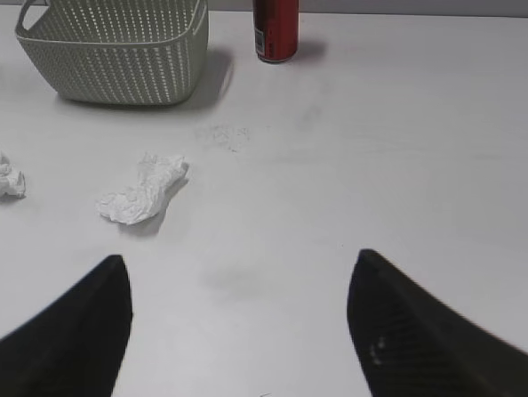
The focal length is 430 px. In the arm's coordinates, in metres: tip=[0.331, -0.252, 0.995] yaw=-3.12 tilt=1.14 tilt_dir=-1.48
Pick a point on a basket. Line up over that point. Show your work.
Basket: at (120, 60)
Where the gripper would land: below the picture
Error right in the picture ≈ -0.139 m
Error up in the picture ≈ 0.347 m
Picture right, in the arm's axes = (cos(yaw), sin(yaw)) = (cos(-3.12), sin(-3.12)) = (-1.000, -0.022)
Picture up, in the arm's axes = (-sin(yaw), cos(yaw)) = (0.022, -1.000)
Move = error right · picture right + error up · picture up = -0.139 · (-1.000, -0.022) + 0.347 · (0.022, -1.000) = (0.147, -0.344) m
Target = tip + move = (0.331, -0.252) + (0.147, -0.344) = (0.478, -0.596) m
Distance to move = √(0.147² + (-0.344)²) = 0.374 m
Lined up to begin with (within 0.02 m)? 0.374 ≥ 0.02, so no
